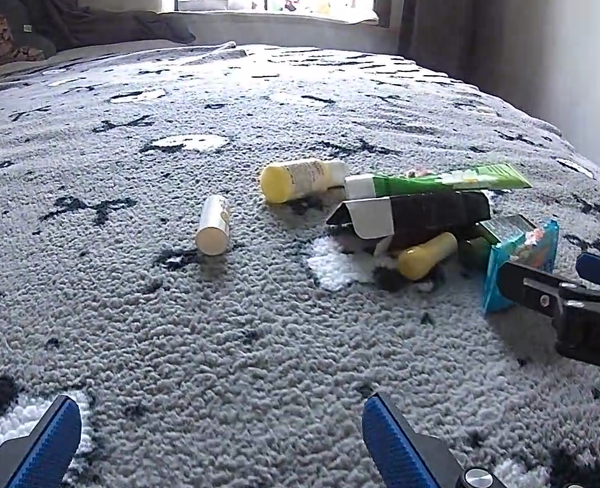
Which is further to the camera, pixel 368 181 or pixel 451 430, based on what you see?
pixel 368 181

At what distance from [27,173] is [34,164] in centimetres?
2.3

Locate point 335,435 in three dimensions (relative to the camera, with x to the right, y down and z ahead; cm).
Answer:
(1.7, 7.7, 14.7)

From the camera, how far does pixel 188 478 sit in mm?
123

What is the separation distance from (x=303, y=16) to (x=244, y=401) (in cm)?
170.0

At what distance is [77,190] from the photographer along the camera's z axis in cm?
30.3

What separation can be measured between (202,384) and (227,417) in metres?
0.02

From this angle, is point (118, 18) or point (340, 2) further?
point (340, 2)

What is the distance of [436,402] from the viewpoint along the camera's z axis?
165 millimetres

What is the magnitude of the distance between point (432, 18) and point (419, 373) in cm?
176.2

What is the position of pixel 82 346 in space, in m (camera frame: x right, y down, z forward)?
(-0.106, 0.049, 0.166)

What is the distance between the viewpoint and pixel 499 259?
218mm

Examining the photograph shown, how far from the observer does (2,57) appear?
105.7 cm

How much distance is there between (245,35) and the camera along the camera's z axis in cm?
148.1

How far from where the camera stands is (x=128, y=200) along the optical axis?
293 mm

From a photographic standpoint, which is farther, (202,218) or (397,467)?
(202,218)

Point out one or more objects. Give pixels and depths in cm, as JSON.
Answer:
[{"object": "white tube", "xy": [214, 223], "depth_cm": 23.1}, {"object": "bag", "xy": [522, 254], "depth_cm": 21.9}]

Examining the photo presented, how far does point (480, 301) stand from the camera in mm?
235
